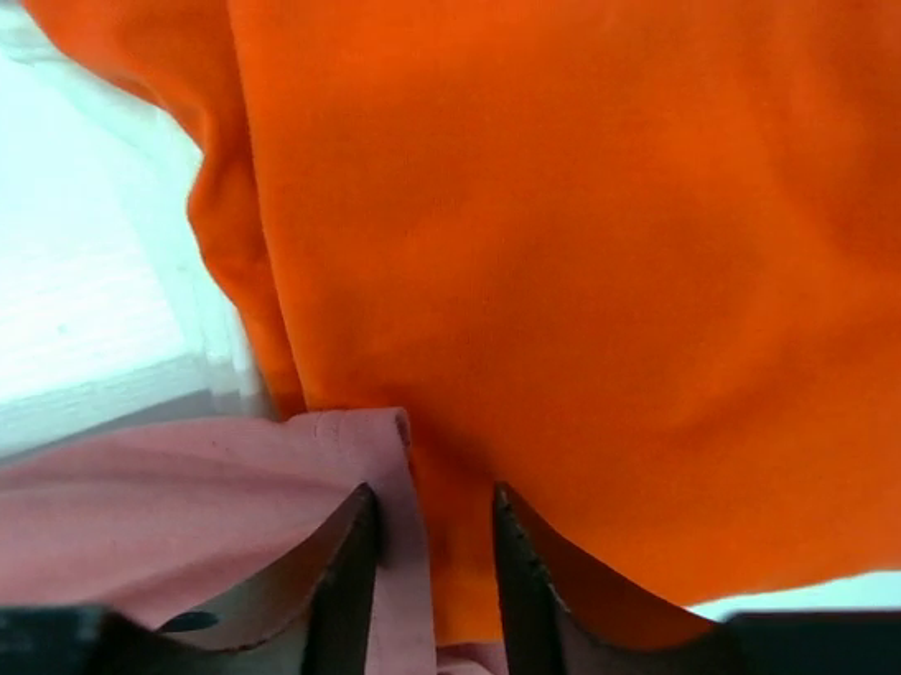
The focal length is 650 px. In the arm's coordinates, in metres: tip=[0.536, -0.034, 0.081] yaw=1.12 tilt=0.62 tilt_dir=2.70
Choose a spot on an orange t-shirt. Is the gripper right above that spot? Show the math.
Orange t-shirt: pixel (633, 242)
Spot straight below the gripper: (437, 466)
Offset right in the picture ≈ 0.044 m
Offset up in the picture ≈ 0.054 m
Picture right, in the arm's axes = (cos(yaw), sin(yaw)) = (cos(1.12), sin(1.12)) = (0.436, 0.900)
Picture up, in the arm's axes = (-sin(yaw), cos(yaw)) = (-0.900, 0.436)
Move = offset right * picture right + offset up * picture up = 0.044 * (0.436, 0.900) + 0.054 * (-0.900, 0.436) = (-0.029, 0.063) m
New position = tip + move = (0.536, -0.034) + (-0.029, 0.063) = (0.507, 0.029) m
Length of the move = sqrt((-0.029)^2 + 0.063^2) = 0.069 m
Lined up (within 0.02 m)? 0.069 >= 0.02, so no
